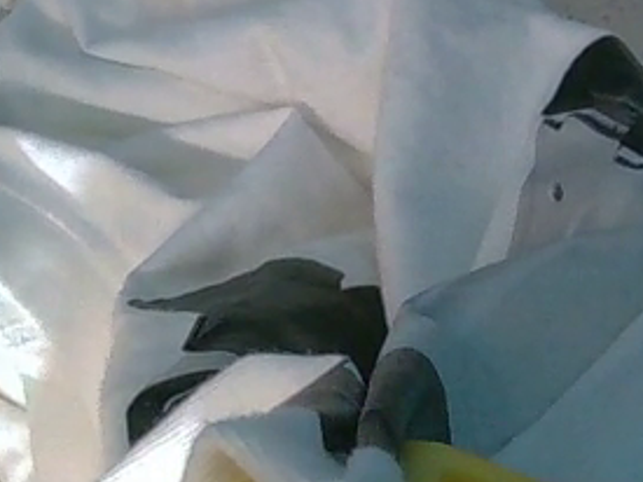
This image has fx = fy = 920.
How far is pixel (592,97) from where the picture was taken?
Options: 7.7 in | 37.1 in | 81.2 in | 16.9 in
7.7 in
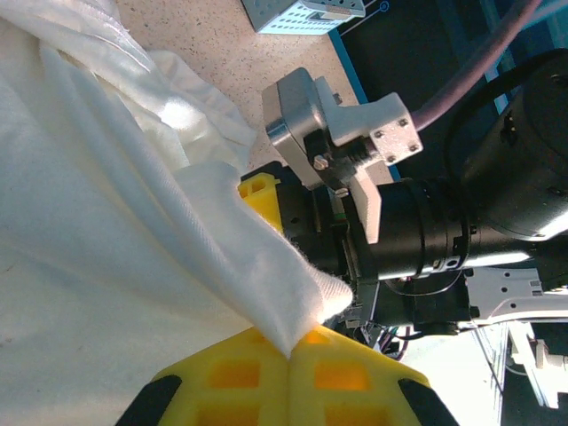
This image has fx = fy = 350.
How far is pixel (437,237) from where the picture was taken?
Options: 4.0 in | 7.3 in | 13.4 in
7.3 in
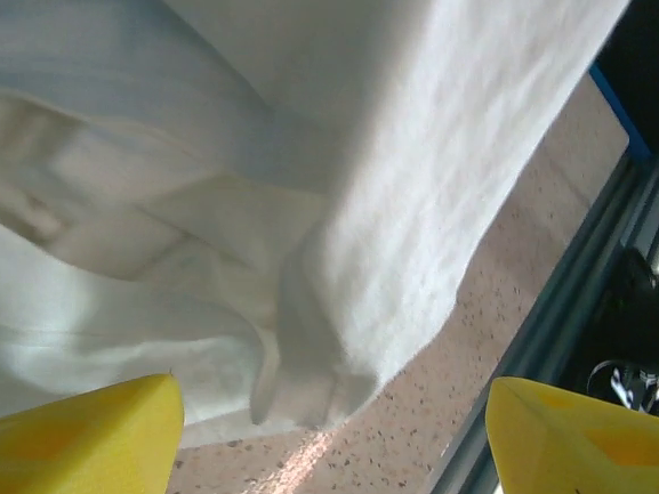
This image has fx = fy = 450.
How far is pixel (256,430) from where the picture was taken?
Options: 7.6 in | 3.5 in
7.6 in
